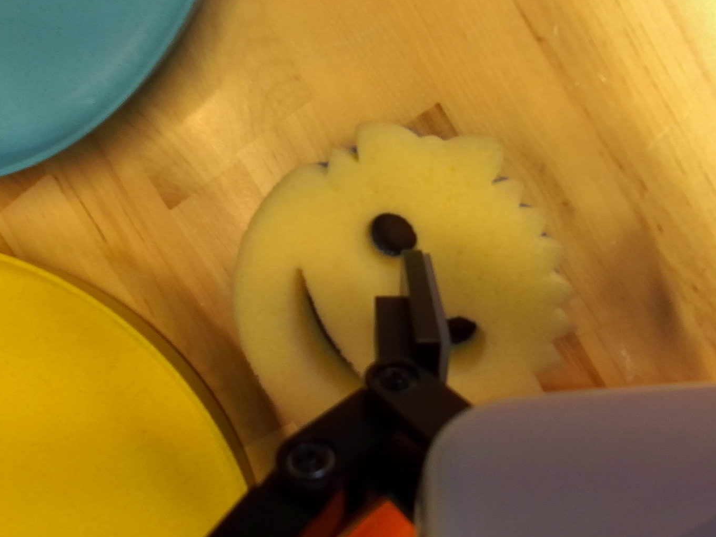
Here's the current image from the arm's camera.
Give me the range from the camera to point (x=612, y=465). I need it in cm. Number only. 6.8
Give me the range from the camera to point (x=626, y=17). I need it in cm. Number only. 17.0
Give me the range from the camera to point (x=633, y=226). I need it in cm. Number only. 18.2
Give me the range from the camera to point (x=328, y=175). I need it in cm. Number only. 15.9
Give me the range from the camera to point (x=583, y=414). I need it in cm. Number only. 7.5
